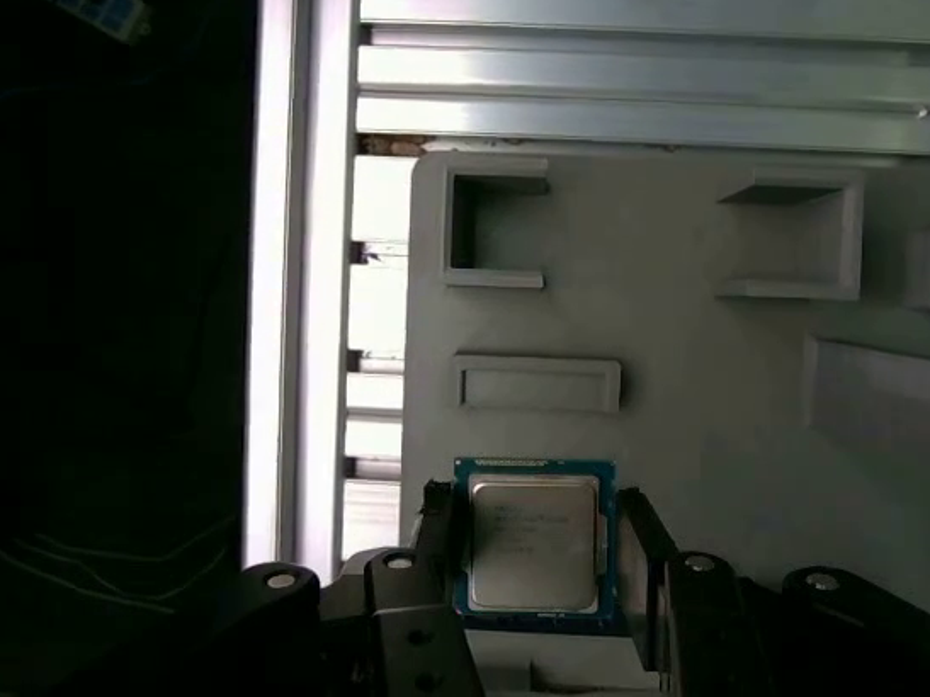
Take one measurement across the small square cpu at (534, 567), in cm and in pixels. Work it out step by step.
True size ≈ 3.8 cm
Edges: (534, 629), (536, 461)
Size in the image = √((536 - 534)² + (629 - 461)²) = 168 px
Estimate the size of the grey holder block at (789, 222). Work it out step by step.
True size ≈ 3.9 cm
Edges: (787, 298), (791, 169)
Size in the image = √((791 - 787)² + (298 - 169)²) = 129 px
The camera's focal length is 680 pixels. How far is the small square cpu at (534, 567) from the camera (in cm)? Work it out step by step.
Distance = focal length × true size / size in the image = 680 × 3.8 / 168 = 15.4 cm
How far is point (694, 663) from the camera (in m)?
0.084
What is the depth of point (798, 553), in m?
0.239
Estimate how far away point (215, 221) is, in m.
1.096
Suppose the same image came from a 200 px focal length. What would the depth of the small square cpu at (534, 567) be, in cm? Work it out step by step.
Distance = focal length × true size / size in the image = 200 × 3.8 / 168 = 4.5 cm
